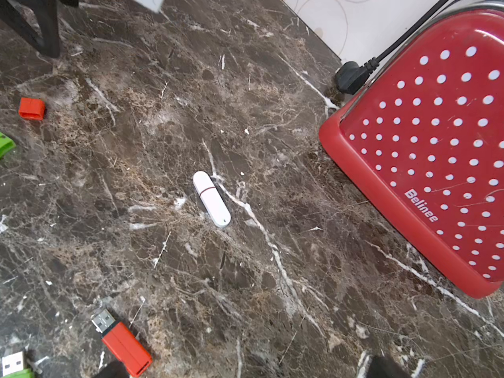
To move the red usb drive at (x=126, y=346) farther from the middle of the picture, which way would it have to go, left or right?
Left
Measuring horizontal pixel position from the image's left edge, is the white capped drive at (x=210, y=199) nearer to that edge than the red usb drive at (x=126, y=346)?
No
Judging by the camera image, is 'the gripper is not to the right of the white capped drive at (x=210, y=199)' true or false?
False
